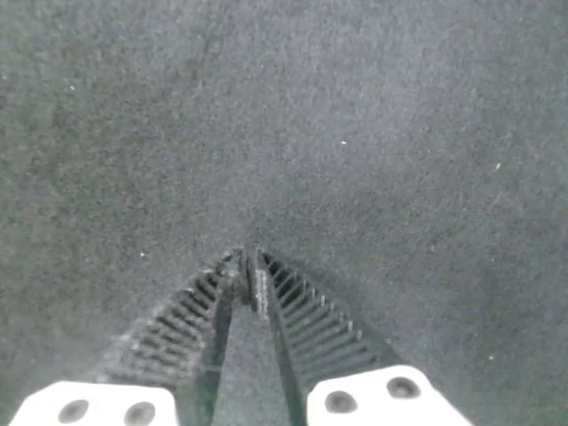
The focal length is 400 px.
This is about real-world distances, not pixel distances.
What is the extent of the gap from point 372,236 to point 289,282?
3.4cm

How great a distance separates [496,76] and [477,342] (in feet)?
0.28

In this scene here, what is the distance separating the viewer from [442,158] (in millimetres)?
124

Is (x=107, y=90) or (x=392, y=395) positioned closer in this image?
(x=392, y=395)

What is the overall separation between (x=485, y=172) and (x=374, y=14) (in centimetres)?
5.8

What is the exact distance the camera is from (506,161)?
0.12 m

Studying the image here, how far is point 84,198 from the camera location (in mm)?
122

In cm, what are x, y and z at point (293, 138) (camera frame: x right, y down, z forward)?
(0.4, -2.1, 12.1)

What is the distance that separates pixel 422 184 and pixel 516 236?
36 mm

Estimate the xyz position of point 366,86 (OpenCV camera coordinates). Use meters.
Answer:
(0.026, -0.036, 0.119)

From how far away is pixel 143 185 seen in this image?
0.400 feet

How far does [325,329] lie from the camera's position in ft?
0.31

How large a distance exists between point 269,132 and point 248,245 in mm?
36

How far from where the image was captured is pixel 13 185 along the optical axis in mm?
121

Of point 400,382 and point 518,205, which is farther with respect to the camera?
point 518,205

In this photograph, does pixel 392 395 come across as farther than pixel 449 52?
No

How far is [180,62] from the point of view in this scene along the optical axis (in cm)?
11.6

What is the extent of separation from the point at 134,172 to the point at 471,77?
4.09 inches

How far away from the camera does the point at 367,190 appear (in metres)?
0.12

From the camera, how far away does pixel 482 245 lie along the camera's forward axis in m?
0.13

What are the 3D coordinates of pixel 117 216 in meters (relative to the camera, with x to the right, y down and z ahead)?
(-0.049, 0.003, 0.124)
